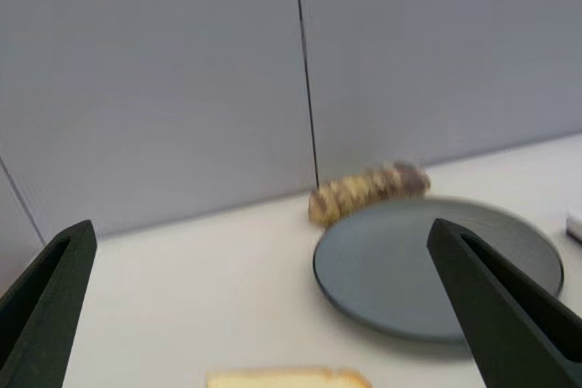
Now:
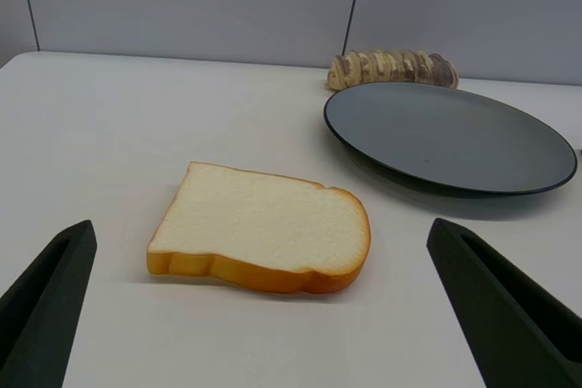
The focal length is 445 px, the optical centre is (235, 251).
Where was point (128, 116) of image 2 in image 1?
[140, 315]
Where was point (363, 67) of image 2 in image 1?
[338, 199]
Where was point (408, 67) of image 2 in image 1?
[379, 186]
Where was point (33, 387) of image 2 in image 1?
on the gripper
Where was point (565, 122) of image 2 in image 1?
[543, 196]
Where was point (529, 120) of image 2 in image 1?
[507, 220]
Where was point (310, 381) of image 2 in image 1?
out of view
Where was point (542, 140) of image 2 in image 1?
[524, 242]
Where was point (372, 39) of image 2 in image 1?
[339, 159]
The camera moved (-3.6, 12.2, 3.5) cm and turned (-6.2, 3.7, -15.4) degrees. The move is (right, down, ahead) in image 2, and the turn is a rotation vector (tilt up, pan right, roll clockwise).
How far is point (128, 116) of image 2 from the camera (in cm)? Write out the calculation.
Match in image 1: (140, 315)
Lens distortion: small
With the camera's turn undone = (140, 315) rotated by (6.2, -3.7, 15.4) degrees = (103, 236)
Parallax in y = 236 - 116 = 120 px
Pixels from centre = 236 - 251 = -15 px
Depth = (focal length · move down - pixels from centre · move ahead) / parallax = (445 · 12.2 - (-15) · 3.5) / 120 = (5429 - (-52.5)) / 120 = 5481.5 / 120 = 45.7 cm
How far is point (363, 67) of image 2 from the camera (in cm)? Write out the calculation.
Match in image 1: (338, 199)
Lens distortion: small
With the camera's turn undone = (338, 199) rotated by (6.2, -3.7, 15.4) degrees = (326, 177)
Parallax in y = 177 - 67 = 110 px
Pixels from centre = 177 - 251 = -74 px
Depth = (focal length · move down - pixels from centre · move ahead) / parallax = (445 · 12.2 - (-74) · 3.5) / 110 = (5429 - (-259)) / 110 = 5688 / 110 = 51.7 cm
